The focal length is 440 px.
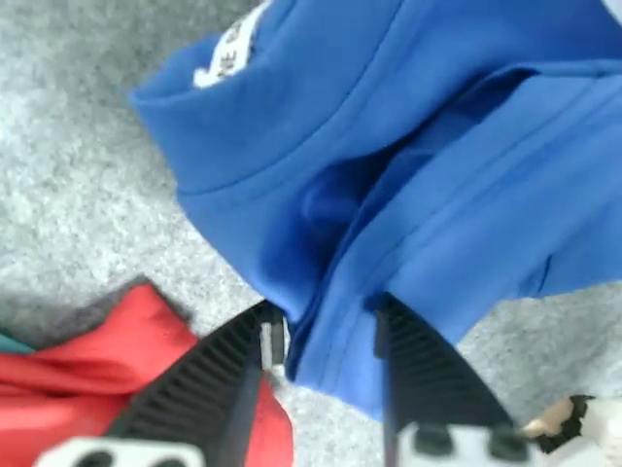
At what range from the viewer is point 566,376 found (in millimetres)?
211

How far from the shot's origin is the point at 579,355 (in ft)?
0.674

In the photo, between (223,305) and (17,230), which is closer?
(17,230)

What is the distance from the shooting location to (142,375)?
14.0cm

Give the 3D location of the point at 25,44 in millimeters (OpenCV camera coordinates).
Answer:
(-70, -47, 107)

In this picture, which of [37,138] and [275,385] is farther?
[275,385]

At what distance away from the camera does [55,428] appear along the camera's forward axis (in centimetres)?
12.5

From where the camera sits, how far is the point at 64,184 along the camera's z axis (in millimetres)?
126

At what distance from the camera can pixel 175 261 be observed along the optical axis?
5.69 inches

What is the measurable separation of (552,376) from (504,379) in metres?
0.025

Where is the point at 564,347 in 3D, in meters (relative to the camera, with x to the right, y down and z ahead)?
(0.116, 0.052, 0.201)

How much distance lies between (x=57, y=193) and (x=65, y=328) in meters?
0.048

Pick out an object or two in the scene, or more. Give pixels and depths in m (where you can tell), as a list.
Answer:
- red shirt [97, 360]: 0.137 m
- blue shirt [436, 146]

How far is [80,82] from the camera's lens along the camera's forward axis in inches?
4.48

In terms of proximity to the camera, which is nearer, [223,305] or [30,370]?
[30,370]

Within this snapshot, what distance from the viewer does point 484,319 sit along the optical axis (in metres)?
0.184

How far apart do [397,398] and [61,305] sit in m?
0.113
